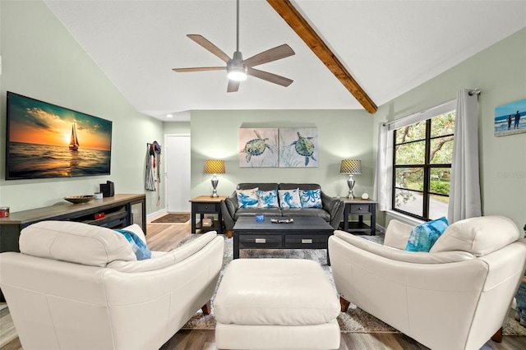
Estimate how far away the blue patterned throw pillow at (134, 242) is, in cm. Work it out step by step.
Opposite edges: (123, 229), (146, 259)
Real span ≈ 23.9 cm
Span in the image = √((146 - 123)² + (259 - 229)²) = 38 px
Focal length ≈ 240 px
Distance from the camera = focal length · real span / span in the image = 240 · 23.9 / 38 = 150.9 cm
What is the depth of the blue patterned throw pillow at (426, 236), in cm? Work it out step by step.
Opposite edges: (442, 216), (415, 252)
Real span ≈ 30.8 cm
Span in the image = √((442 - 415)² + (252 - 216)²) = 45 px
Distance from the camera = focal length · real span / span in the image = 240 · 30.8 / 45 = 164.3 cm
